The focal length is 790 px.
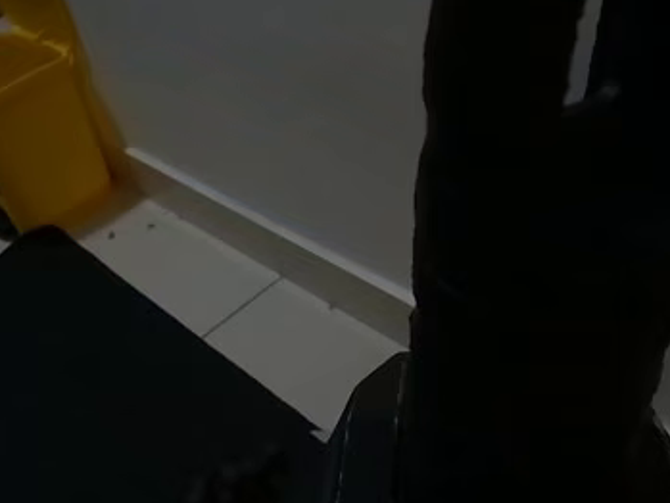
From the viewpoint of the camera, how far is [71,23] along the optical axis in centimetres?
116.0

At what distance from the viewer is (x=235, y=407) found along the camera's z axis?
93.5cm

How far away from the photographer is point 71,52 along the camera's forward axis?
118.7 centimetres

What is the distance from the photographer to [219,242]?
117.9cm

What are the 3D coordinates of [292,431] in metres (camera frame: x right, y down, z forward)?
(-0.047, 0.205, 0.899)

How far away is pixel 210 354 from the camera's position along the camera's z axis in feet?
3.303

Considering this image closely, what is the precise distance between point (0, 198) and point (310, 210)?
20.50 inches

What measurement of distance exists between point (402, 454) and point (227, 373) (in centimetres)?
92.6

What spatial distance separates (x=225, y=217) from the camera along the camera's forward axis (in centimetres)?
112.6

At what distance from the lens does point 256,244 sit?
1.105 meters

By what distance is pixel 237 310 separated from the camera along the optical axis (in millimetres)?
1062

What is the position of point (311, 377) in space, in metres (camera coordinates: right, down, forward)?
(-0.026, 0.153, 0.956)

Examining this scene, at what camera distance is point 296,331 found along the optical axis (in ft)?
3.344

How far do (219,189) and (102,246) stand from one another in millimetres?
226

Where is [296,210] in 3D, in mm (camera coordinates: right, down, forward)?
(-47, -52, 992)
